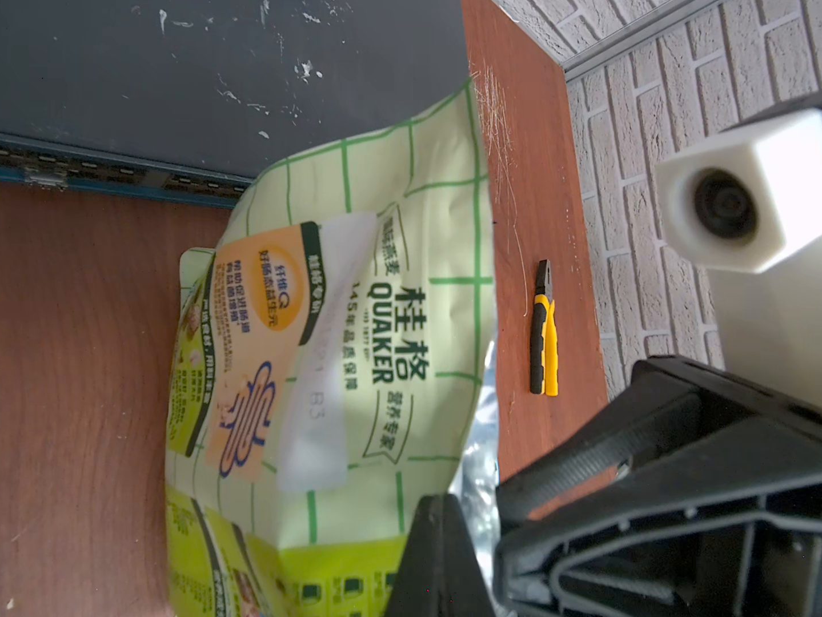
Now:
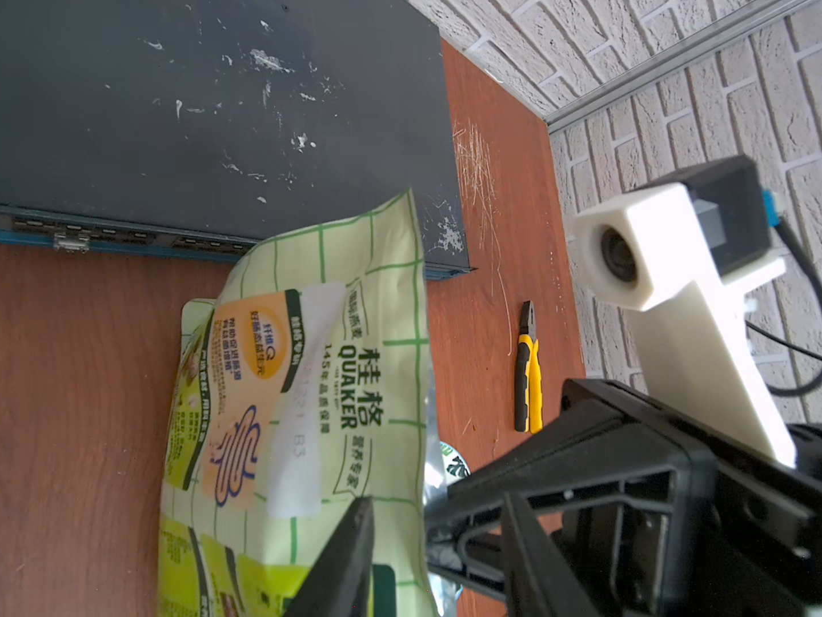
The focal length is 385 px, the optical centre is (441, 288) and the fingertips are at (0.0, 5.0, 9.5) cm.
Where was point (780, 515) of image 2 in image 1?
out of view
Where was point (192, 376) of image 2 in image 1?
[193, 329]
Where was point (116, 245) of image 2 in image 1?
[100, 183]
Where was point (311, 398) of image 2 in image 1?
[333, 349]
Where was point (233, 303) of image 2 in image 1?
[238, 243]
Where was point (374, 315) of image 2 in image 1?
[417, 246]
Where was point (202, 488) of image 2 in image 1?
[207, 455]
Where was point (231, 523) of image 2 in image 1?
[236, 497]
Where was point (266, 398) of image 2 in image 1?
[281, 353]
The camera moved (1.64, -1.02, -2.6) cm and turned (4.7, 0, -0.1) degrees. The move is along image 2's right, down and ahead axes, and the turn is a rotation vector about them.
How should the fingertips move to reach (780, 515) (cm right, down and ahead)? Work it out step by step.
Match in image 1: out of view, so can't triangulate
Depth by eye ≈ 10.2 cm
Right of the camera ≈ 9.0 cm
Down from the camera ≈ 5.6 cm
Offset = (right, down, depth) − fingertips = (9.0, 5.6, 10.2) − (0.0, 5.0, 9.5) = (9.0, 0.6, 0.7) cm
Would the fingertips close on that exact spot? no
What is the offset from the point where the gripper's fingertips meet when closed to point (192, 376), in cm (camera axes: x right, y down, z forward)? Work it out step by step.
Match in image 1: (193, 329)
Lens distortion: small, but non-square pixels can throw off triangulation
Depth by eye ≈ 19.1 cm
Right of the camera ≈ -12.4 cm
Down from the camera ≈ 4.1 cm
Offset = (right, down, depth) − fingertips = (-12.4, 4.1, 19.1) − (0.0, 5.0, 9.5) = (-12.4, -0.9, 9.6) cm
Would the fingertips close on that exact spot? no
